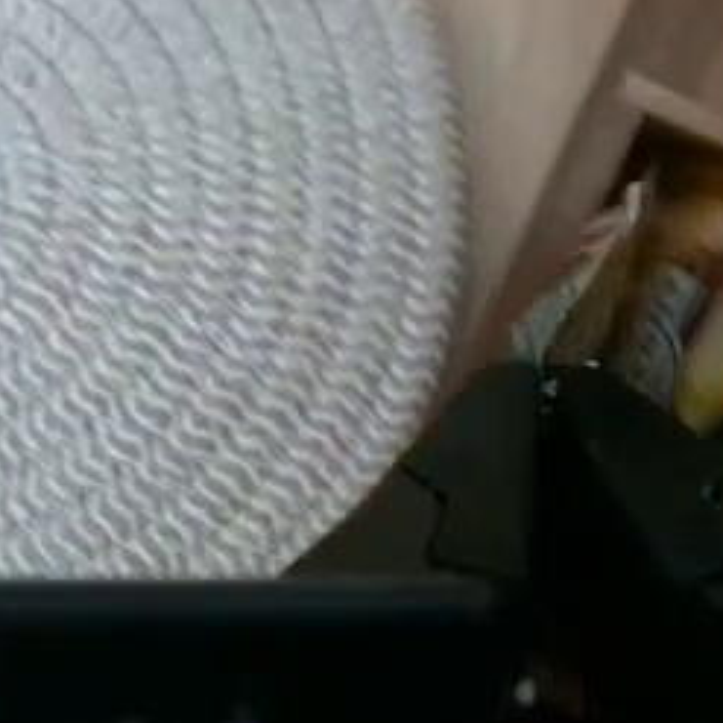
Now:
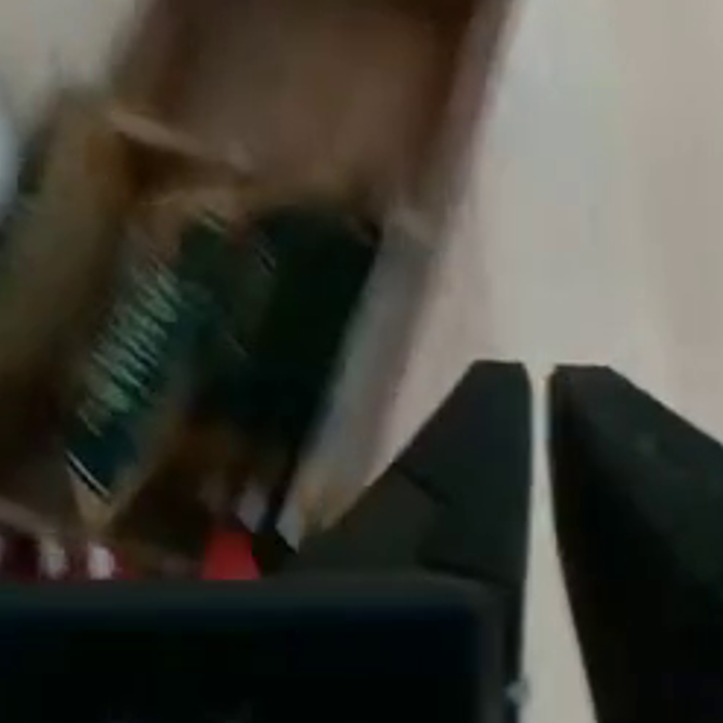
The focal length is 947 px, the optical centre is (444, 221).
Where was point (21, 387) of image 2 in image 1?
hidden
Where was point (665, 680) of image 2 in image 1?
on the gripper
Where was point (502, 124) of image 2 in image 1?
out of view
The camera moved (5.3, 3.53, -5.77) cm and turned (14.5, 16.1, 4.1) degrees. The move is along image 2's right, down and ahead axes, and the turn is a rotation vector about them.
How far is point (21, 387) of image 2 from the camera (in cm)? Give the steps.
Same point in image 1: hidden, so can't triangulate
Depth ≈ 17.7 cm
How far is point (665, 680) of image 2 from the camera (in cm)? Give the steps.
Same point in image 1: it moves with the camera, so can't triangulate
Depth ≈ 6.8 cm
